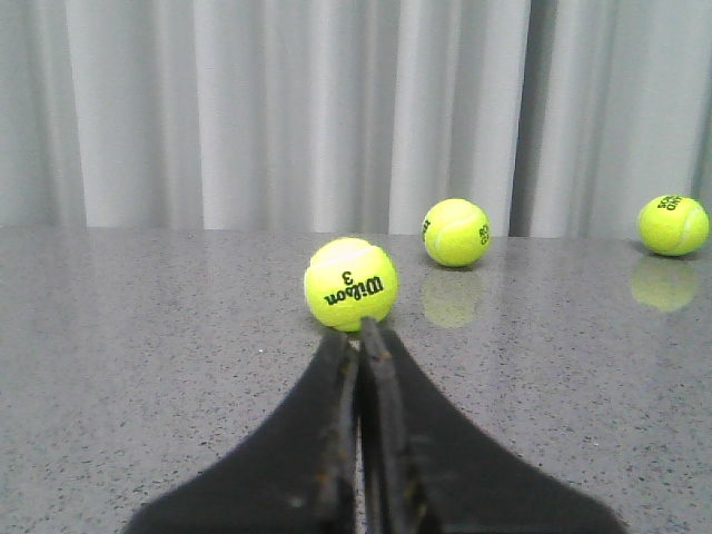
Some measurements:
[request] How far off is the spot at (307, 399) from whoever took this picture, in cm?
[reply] 8.9
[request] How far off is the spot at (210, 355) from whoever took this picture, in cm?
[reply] 36.4
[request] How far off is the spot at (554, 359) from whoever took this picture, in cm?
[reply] 36.7
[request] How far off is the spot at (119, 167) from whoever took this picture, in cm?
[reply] 67.6
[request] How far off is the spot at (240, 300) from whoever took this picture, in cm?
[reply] 45.7
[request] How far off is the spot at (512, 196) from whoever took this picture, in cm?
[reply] 68.5
